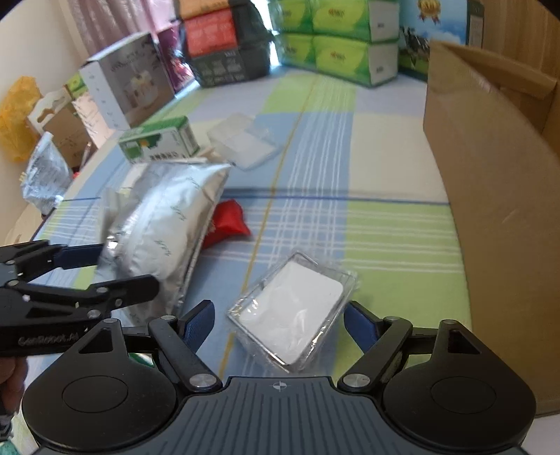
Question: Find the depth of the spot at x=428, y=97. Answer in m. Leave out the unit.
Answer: 0.245

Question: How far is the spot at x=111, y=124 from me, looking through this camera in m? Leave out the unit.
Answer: 0.460

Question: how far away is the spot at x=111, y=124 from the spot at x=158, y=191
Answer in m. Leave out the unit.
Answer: 0.441

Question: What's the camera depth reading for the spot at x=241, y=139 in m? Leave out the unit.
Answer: 0.332

